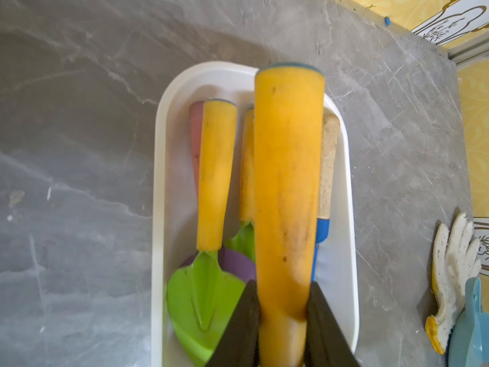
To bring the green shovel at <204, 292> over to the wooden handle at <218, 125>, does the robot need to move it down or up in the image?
up
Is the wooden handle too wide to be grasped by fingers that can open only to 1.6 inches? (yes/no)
no
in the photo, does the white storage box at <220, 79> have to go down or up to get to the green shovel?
down
